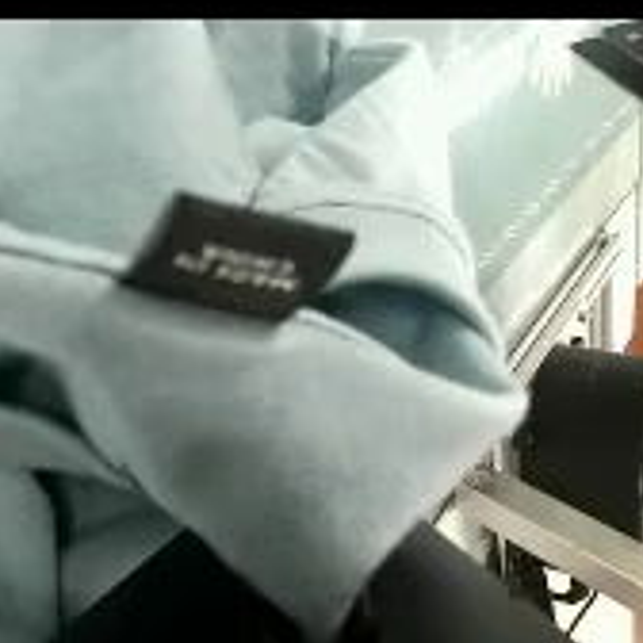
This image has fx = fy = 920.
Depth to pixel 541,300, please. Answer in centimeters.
about 58.7 cm
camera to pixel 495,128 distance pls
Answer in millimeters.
about 492 mm
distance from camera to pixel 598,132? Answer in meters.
about 0.639 m
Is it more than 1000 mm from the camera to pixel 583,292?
no
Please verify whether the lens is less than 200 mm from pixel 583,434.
no
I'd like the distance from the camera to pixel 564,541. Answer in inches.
about 17.7 in
